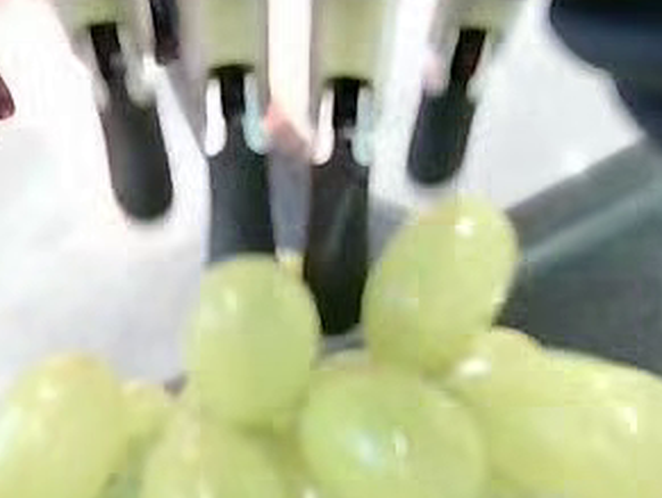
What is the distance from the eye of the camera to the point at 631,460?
9.4 cm

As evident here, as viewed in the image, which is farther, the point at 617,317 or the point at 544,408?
the point at 617,317

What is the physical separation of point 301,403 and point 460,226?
0.03 meters

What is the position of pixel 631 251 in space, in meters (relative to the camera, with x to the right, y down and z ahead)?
(0.066, 0.001, 0.163)

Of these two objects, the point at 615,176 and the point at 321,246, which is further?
the point at 615,176

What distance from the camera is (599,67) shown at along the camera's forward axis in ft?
0.24

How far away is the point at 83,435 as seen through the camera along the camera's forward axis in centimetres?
9.6

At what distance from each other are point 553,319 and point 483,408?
0.07 m

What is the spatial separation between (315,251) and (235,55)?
0.116 ft

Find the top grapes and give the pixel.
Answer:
[296, 467]

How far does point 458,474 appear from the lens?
0.287 feet

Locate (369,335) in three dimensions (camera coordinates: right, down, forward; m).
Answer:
(0.006, 0.013, 0.105)

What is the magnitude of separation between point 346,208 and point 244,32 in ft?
0.11

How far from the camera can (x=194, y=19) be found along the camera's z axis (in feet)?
0.38

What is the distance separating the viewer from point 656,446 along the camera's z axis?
94 millimetres

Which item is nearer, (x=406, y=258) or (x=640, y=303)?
(x=406, y=258)

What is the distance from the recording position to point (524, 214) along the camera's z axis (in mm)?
179

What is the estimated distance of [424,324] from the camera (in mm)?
100
